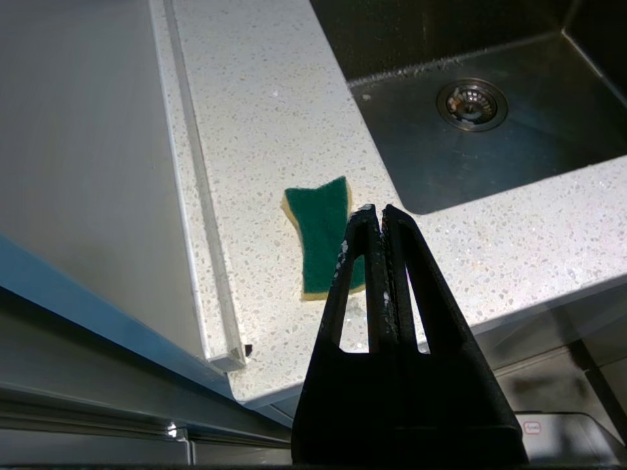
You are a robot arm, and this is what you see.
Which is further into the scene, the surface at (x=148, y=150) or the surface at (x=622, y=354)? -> the surface at (x=622, y=354)
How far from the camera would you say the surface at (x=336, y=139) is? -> 0.389 m
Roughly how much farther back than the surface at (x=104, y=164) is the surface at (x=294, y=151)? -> 0.187 m
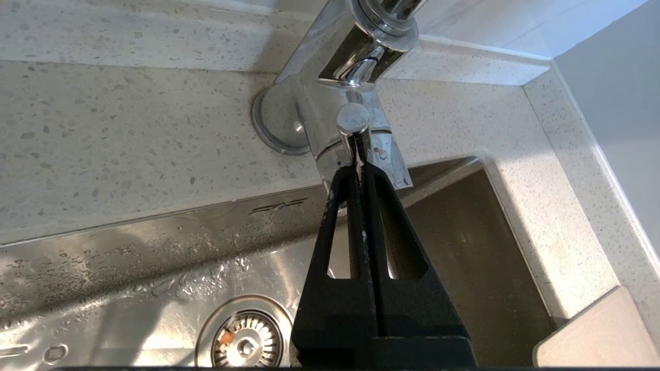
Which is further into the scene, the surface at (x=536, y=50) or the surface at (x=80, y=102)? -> the surface at (x=536, y=50)
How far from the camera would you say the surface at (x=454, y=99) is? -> 0.391 m
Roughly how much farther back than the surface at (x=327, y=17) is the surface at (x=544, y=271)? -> 0.198 m
